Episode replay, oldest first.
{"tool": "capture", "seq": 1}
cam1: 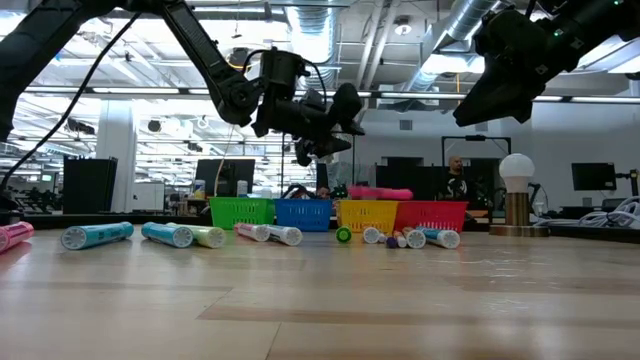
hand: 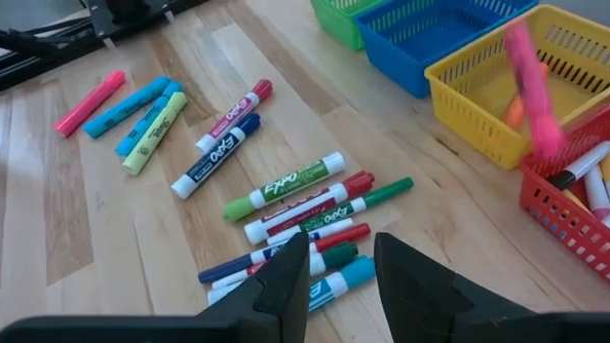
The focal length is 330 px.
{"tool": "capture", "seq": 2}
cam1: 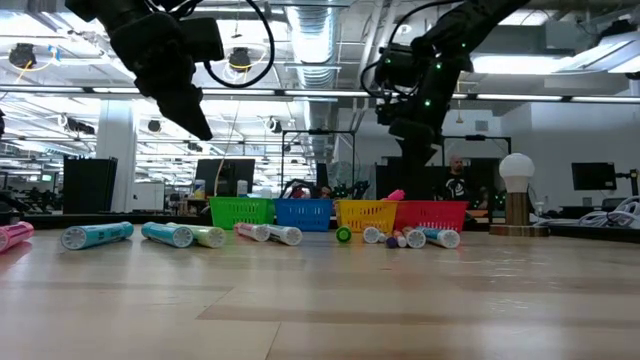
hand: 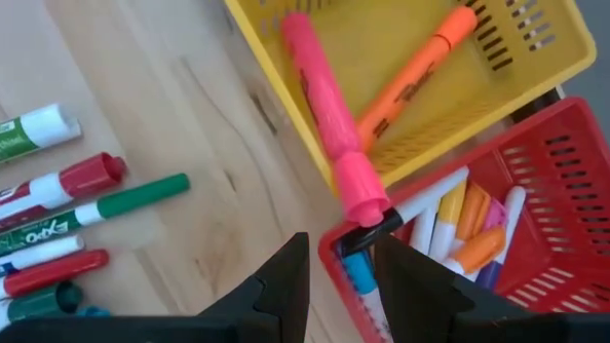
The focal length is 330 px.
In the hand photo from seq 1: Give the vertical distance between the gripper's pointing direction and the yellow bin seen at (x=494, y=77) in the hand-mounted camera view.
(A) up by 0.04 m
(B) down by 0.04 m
(A) up by 0.04 m

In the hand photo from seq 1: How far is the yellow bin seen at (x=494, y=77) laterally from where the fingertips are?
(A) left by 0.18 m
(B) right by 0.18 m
(B) right by 0.18 m

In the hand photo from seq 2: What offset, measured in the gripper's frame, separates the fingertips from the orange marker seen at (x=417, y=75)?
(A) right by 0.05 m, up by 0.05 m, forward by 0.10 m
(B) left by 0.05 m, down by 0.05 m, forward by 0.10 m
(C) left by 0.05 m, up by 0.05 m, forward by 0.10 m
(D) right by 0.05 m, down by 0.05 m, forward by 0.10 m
(A) right by 0.05 m, up by 0.05 m, forward by 0.10 m

